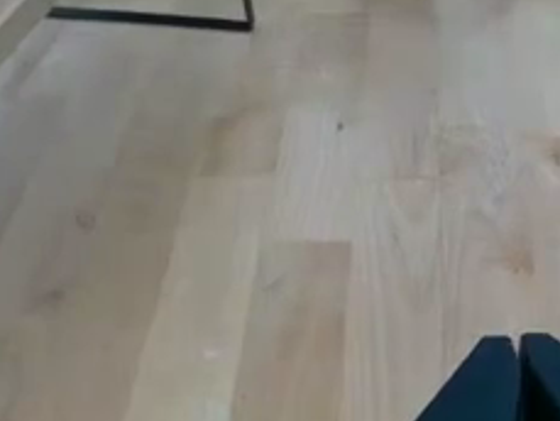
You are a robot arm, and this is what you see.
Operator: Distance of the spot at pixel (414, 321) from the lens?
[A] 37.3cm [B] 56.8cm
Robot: A
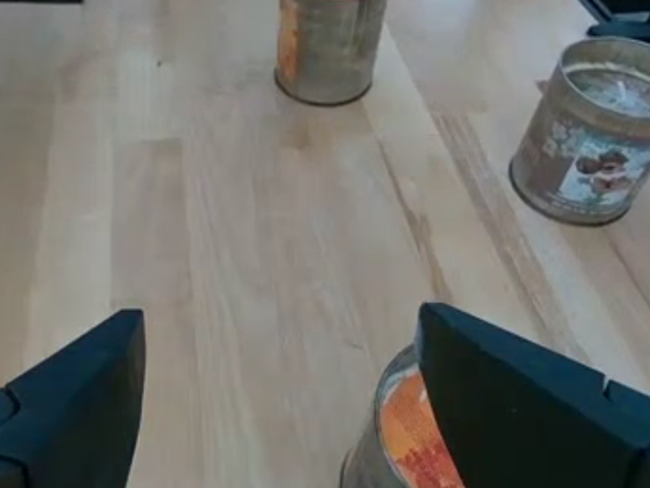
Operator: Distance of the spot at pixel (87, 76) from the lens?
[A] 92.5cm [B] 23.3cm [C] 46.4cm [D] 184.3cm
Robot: C
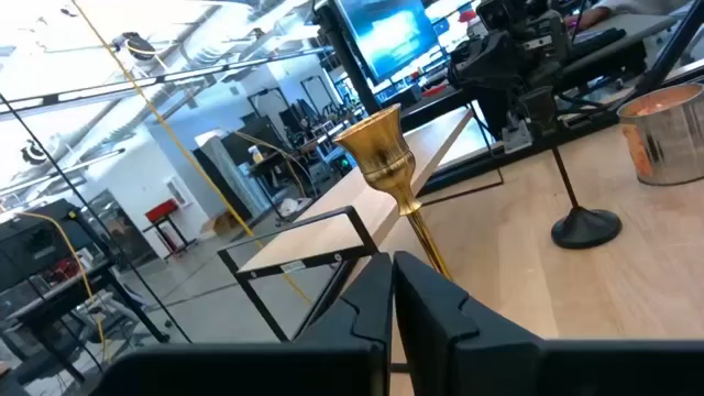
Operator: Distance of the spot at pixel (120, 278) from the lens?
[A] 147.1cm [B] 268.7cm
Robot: B
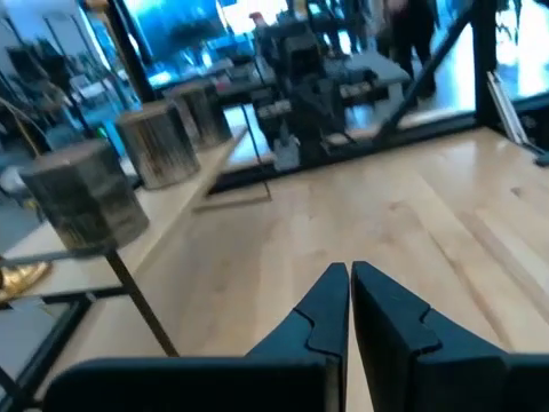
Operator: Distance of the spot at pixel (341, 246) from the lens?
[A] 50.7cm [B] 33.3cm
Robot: A
